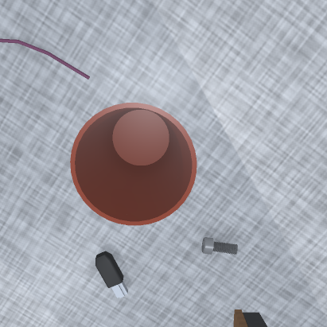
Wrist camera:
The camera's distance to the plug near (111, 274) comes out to 36.8 centimetres.
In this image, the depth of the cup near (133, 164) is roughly 35.2 centimetres.
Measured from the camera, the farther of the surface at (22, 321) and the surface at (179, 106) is the surface at (22, 321).
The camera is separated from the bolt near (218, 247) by 36.4 centimetres.
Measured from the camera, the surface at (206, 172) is 35.9 centimetres away.
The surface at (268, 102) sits 34.4 centimetres from the camera.
